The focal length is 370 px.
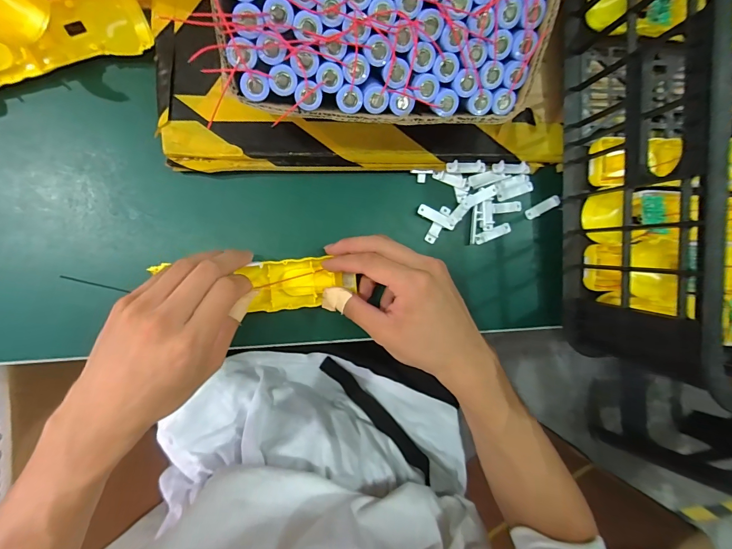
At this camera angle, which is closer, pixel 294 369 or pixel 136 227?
pixel 136 227

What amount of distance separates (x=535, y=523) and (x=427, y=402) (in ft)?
0.594

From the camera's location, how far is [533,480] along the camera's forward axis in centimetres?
32.6

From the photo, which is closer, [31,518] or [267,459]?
[31,518]

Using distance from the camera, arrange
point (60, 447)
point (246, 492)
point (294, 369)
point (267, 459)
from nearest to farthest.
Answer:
1. point (60, 447)
2. point (246, 492)
3. point (267, 459)
4. point (294, 369)

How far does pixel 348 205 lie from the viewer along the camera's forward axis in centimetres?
33.6

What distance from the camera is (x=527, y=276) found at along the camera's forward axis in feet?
1.167

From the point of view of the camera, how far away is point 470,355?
29.3cm

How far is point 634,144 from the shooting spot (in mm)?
274

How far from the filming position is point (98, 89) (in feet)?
1.000

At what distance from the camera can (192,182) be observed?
314 mm

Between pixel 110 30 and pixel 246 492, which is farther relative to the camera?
pixel 246 492

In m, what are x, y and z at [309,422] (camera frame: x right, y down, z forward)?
(-0.071, 0.185, 0.462)

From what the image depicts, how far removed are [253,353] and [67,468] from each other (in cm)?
29.1

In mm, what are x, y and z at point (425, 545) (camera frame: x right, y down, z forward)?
(57, 260, 356)

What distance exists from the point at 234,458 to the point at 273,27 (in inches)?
17.20

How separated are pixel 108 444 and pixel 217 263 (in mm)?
133

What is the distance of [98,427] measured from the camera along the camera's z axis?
23.2 cm

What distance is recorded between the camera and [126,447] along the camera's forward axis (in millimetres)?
243

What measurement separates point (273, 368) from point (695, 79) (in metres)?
0.519

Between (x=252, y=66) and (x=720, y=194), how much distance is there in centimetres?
29.1

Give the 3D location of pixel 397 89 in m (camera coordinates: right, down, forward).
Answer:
(0.022, -0.128, 0.254)

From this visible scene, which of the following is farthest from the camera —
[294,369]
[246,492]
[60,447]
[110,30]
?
[294,369]
